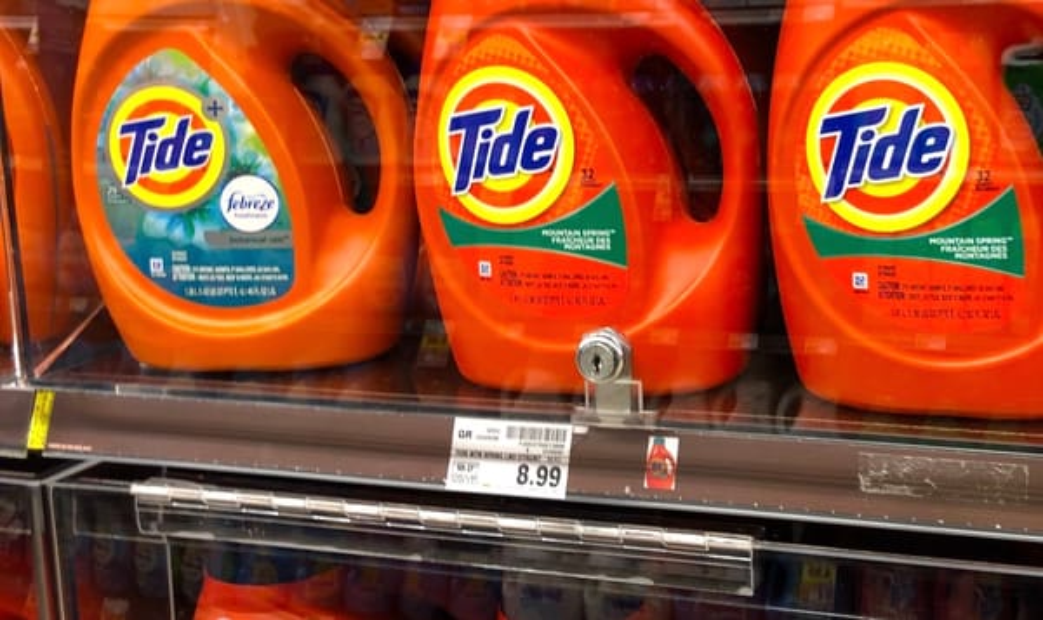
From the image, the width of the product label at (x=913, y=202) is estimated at 9.0 centimeters.
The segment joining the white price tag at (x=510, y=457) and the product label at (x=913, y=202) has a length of 21.0 centimeters.
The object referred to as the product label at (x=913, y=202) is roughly 12.6 centimeters long.
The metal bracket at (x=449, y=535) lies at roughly 84.1 centimeters from the camera.
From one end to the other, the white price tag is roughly 5.2 centimeters.
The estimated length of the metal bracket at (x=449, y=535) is 29.6 centimeters.
